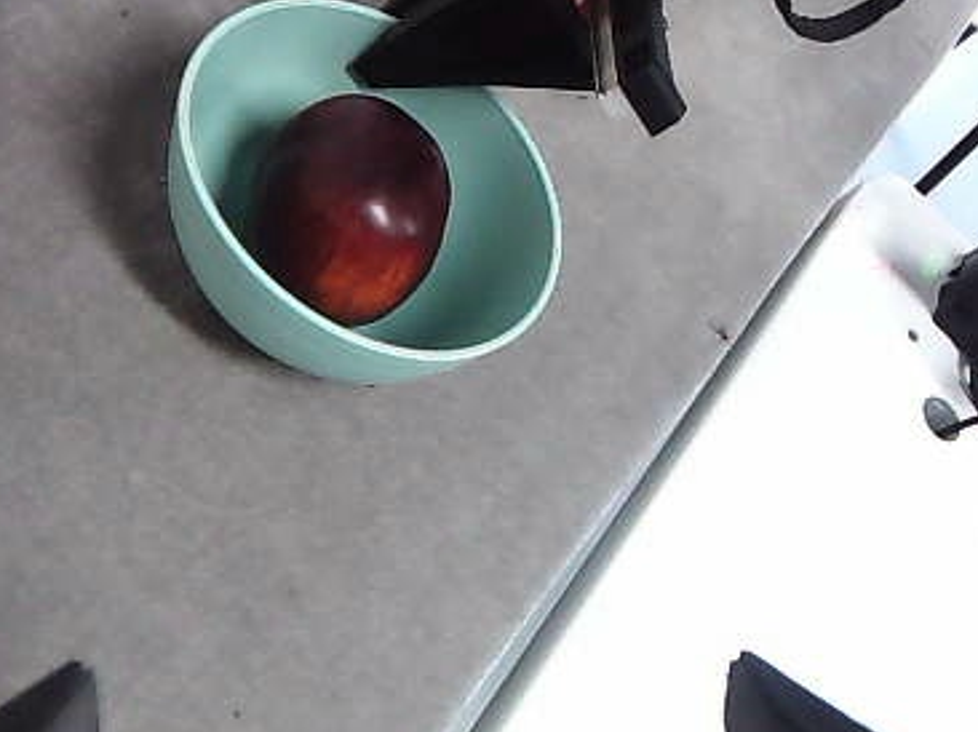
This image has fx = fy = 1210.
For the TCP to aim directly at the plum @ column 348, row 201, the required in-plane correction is 1.9 centimeters to the left and 0.6 centimeters up.
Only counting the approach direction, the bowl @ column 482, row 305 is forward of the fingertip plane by 25.3 centimeters.
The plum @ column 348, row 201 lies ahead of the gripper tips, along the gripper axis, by 22.3 centimeters.
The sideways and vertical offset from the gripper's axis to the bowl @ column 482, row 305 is 1.9 centimeters to the right and 3.2 centimeters down.
